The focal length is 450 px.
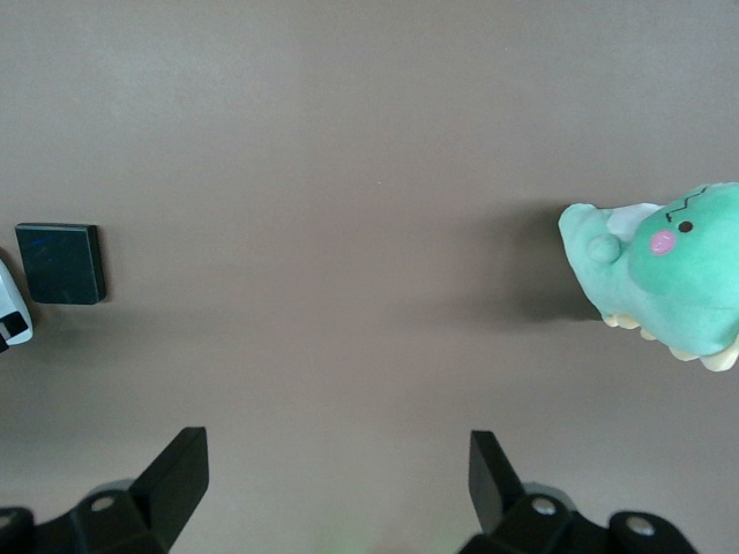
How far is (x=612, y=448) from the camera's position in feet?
1.783

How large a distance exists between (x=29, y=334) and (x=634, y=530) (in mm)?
585

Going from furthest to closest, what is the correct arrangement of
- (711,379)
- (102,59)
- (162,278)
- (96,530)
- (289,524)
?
(289,524) → (711,379) → (162,278) → (102,59) → (96,530)

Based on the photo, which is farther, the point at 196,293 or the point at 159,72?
the point at 196,293

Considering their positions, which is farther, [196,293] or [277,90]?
[196,293]

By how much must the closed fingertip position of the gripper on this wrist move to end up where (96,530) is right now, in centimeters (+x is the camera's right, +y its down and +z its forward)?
(-5.0, -0.4, -6.6)

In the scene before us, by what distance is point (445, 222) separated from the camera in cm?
45.6

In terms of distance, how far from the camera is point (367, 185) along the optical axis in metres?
0.445

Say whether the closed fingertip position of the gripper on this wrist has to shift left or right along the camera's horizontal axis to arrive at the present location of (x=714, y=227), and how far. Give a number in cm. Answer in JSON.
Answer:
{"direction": "right", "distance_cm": 23.5}

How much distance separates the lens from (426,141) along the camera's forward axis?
431 millimetres

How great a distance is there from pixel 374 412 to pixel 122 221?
34.7 cm

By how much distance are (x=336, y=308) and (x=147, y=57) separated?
30.2 centimetres

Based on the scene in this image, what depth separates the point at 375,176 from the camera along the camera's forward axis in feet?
1.451

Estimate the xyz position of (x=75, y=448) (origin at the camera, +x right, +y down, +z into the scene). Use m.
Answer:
(-0.368, 0.211, 0.549)

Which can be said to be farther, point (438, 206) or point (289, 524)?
point (289, 524)

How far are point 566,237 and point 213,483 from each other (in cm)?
51.1

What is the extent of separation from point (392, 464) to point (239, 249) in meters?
0.320

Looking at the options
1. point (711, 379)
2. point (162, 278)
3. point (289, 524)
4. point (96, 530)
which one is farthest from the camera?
point (289, 524)

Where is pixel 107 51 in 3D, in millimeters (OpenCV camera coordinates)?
(-244, -210, 408)

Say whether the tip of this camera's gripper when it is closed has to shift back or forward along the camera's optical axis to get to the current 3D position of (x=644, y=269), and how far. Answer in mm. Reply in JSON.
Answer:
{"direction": "forward", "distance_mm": 164}

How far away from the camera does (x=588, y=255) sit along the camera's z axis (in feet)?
1.272

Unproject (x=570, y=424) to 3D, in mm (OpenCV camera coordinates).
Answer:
(238, 175, 533)

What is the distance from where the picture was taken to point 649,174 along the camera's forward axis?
0.439 metres

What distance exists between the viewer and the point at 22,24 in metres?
0.402

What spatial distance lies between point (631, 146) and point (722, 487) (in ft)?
1.500

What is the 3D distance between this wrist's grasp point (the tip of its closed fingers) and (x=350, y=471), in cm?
43.4

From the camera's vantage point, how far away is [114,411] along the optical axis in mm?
532
